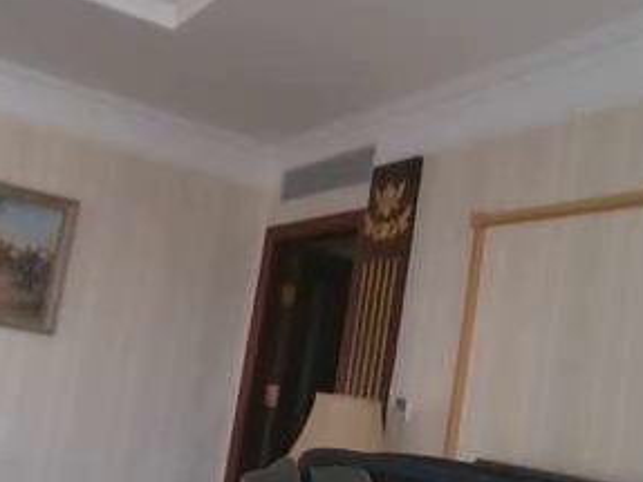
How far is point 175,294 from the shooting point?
13.187 ft

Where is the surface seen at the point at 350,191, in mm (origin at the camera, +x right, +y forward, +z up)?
(114, 3714, 202)

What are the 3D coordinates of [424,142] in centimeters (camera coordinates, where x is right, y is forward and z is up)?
(37.8, 336.6, 36.5)

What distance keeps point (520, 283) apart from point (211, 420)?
185.0cm

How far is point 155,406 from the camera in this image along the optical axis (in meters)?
3.919

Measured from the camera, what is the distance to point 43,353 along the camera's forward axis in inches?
144.36

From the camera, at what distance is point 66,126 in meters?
3.798

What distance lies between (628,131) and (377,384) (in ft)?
4.081

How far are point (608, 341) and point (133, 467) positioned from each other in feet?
7.365

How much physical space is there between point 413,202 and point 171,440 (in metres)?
1.589

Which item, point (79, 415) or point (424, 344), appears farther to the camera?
point (79, 415)

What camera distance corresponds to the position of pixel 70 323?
3.738 meters

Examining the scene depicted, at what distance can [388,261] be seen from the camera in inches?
131.48

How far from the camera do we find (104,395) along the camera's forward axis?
12.446ft

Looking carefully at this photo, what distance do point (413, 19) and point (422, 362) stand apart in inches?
44.85

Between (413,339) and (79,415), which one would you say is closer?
(413,339)

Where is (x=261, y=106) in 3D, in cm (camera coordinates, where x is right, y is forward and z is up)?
(-26.2, 377.1, 56.7)

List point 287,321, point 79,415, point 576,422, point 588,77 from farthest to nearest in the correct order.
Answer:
point 287,321 → point 79,415 → point 588,77 → point 576,422

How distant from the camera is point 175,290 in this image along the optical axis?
13.192ft

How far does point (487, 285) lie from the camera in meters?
2.893

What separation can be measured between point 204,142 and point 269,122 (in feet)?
1.252

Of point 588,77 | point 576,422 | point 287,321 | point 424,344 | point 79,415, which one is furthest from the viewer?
point 287,321

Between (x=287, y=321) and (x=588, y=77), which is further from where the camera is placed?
(x=287, y=321)
